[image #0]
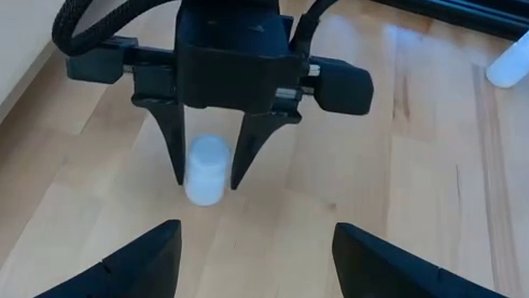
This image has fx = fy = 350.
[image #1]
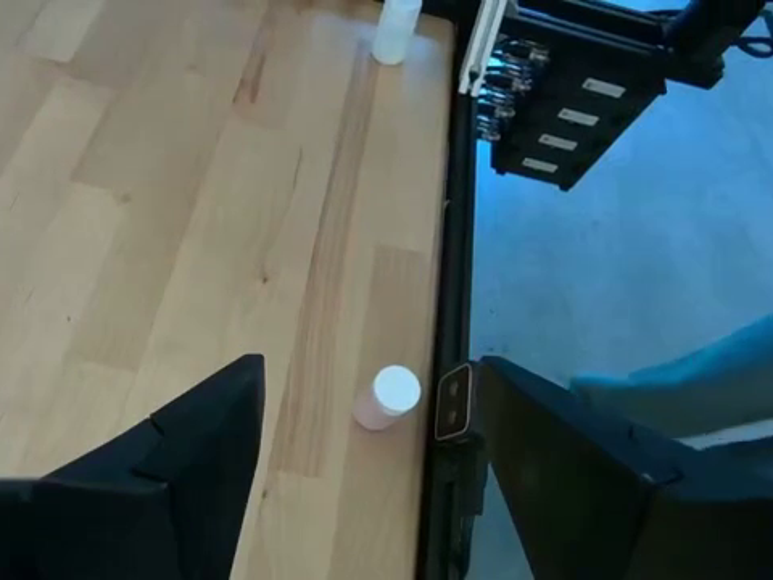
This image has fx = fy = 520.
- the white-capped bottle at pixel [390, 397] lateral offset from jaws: 2.6 centimetres right
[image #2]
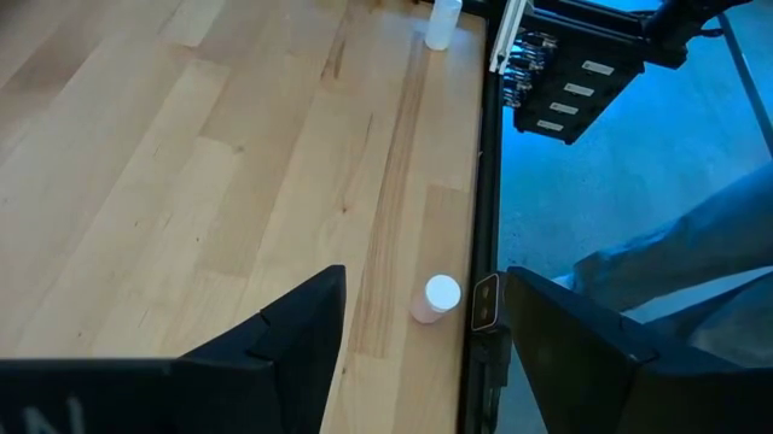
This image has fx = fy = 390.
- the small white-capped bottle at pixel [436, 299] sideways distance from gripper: 2.3 centimetres right
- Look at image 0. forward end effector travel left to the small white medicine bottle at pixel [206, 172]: 13.8 centimetres
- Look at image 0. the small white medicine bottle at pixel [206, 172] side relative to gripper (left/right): Left
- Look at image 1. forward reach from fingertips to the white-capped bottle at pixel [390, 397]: 15.4 centimetres
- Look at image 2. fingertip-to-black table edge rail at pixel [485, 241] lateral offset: 8.3 centimetres right
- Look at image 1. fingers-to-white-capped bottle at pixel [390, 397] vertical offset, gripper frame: 9.5 centimetres down
